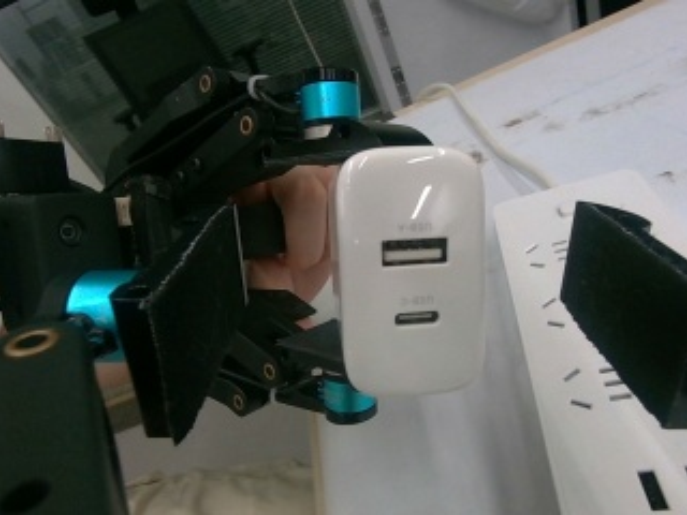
Operator: Is the white charger slimmer than 6 centimetres?
A: No
B: Yes
Robot: B: Yes
Operator: If the robot picked up the power strip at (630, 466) and carried it to the white charger, would that object end up farther from the camera or closer to it than where it started?
A: closer
B: farther
Robot: A: closer
Operator: Seen in the photo, is the white charger positioned left or right of the power strip?
A: right
B: left
Robot: B: left
